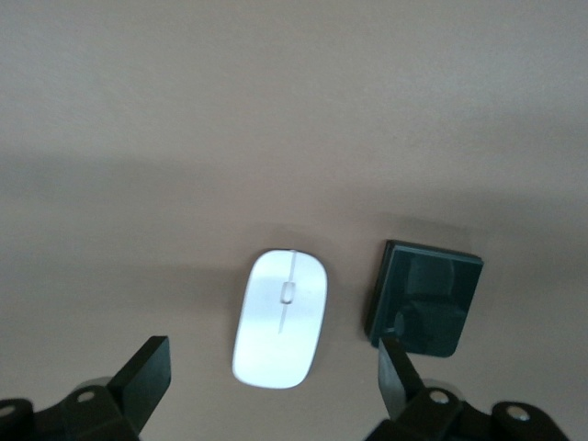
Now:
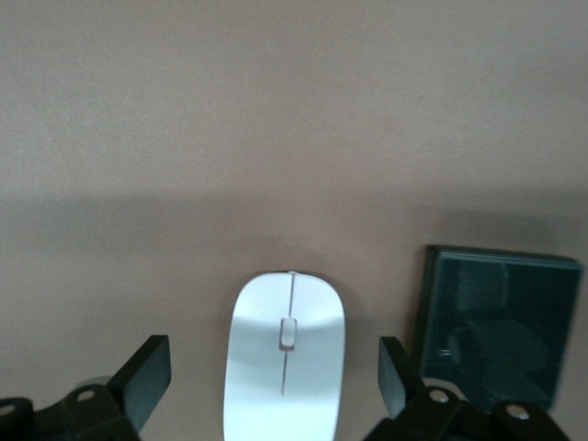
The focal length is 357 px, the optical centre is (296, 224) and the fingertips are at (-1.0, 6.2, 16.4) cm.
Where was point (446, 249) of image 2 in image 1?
[399, 243]
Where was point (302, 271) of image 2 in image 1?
[300, 250]
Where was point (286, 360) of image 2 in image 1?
[285, 310]
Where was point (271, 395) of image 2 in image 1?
[271, 334]
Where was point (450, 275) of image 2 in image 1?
[400, 261]
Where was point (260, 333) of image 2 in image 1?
[268, 291]
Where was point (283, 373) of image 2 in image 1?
[281, 319]
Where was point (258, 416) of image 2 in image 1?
[260, 348]
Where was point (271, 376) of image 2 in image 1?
[272, 321]
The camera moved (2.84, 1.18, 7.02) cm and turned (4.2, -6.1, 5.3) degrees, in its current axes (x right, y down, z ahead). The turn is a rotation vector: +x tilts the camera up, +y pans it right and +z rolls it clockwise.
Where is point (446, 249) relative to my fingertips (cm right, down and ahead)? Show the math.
In image 1: (399, 243)
Lens distortion: small, but the point shifts too little to triangulate reliably
Depth ≈ 17.4 cm
Right of the camera = (x − centre x) × depth ÷ focal length = (446 − 296) × 17.4 ÷ 357 = 7.3 cm
Down from the camera = (y − centre y) × depth ÷ focal length = (249 − 224) × 17.4 ÷ 357 = 1.2 cm
From the fingertips = (right, down, depth) − fingertips = (7.3, 1.2, 17.4) − (-1.0, 6.2, 16.4) = (8.3, -5.0, 1.0) cm
Between the fingers? no
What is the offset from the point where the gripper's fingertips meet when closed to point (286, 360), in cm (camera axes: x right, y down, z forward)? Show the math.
In image 1: (285, 310)
Lens distortion: small
Without the rotation = (285, 310) rotated by (-4.2, 6.1, -5.3) degrees = (333, 337)
Shift in x = 333 − 286 = 47 px
Pixels from centre = 333 − 296 = 37 px
Depth = (focal length × move right − pixels from centre × move ahead) ÷ shift = (357 × 2.84 − 37 × 7.02) ÷ 47 = (1013.88 − 259.74) ÷ 47 = 754.14 ÷ 47 = 16.0 cm
Right of the camera = (x − centre x) × depth ÷ focal length = (286 − 296) × 16.0 ÷ 357 = -0.4 cm
Down from the camera = (y − centre y) × depth ÷ focal length = (360 − 224) × 16.0 ÷ 357 = 6.1 cm
From the fingertips = (right, down, depth) − fingertips = (-0.4, 6.1, 16.0) − (-1.0, 6.2, 16.4) = (0.6, -0.1, -0.4) cm
Between the fingers? yes
